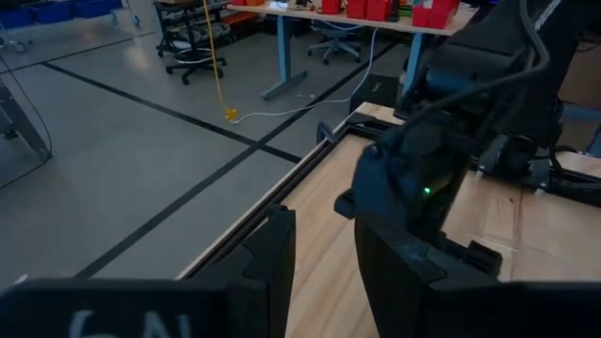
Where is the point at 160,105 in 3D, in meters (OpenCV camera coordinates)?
(-1.360, -0.634, 2.892)

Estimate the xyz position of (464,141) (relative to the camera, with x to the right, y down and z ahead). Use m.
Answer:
(0.124, -0.023, 0.231)

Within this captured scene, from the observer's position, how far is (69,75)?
353.2 centimetres

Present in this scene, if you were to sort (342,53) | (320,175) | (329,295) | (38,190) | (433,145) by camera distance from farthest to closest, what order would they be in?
(342,53), (38,190), (320,175), (329,295), (433,145)

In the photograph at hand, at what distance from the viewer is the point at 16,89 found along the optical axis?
321.2cm

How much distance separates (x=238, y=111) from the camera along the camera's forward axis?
8.649 ft

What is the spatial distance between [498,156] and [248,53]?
3913 millimetres

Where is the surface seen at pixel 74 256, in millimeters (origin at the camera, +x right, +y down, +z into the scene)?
(-1166, 434, 1539)

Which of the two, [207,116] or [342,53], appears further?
[342,53]

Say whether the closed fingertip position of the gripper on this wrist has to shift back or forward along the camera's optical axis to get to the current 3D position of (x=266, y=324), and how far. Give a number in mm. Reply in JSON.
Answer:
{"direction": "back", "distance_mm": 53}

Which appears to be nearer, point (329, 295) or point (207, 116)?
point (329, 295)

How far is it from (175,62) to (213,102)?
1279mm

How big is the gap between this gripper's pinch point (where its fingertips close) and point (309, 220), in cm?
44.7

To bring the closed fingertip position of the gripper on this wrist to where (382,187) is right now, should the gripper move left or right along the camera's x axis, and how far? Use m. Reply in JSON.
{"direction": "right", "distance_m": 0.052}

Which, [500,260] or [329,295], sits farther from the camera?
[329,295]

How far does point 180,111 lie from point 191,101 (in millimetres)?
203

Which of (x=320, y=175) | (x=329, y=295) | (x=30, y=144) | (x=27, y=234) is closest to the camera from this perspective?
(x=329, y=295)

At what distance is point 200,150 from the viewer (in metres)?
2.28

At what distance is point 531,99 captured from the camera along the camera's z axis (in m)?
0.50

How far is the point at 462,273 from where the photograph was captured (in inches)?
2.48

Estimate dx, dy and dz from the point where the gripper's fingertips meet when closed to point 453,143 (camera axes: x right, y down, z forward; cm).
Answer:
(10.5, -4.1, 12.2)

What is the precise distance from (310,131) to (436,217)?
2.21 meters

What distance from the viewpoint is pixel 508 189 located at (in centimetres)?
60.4

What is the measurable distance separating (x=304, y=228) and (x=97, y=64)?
4415mm

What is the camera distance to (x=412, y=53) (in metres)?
2.10

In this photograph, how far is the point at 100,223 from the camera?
1.71 meters

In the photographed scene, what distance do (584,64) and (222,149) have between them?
7.736 feet
